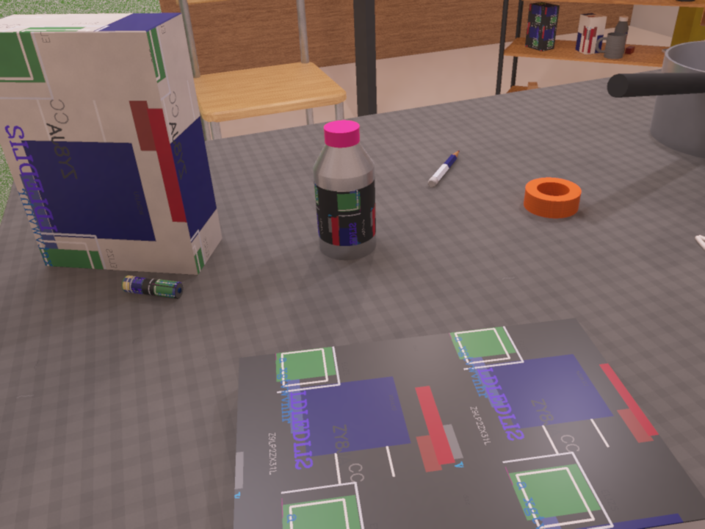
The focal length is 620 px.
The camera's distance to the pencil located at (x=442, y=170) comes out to 69.2 centimetres.
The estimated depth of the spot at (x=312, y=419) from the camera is 36.6 centimetres.
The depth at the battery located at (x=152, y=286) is 51.5 centimetres.
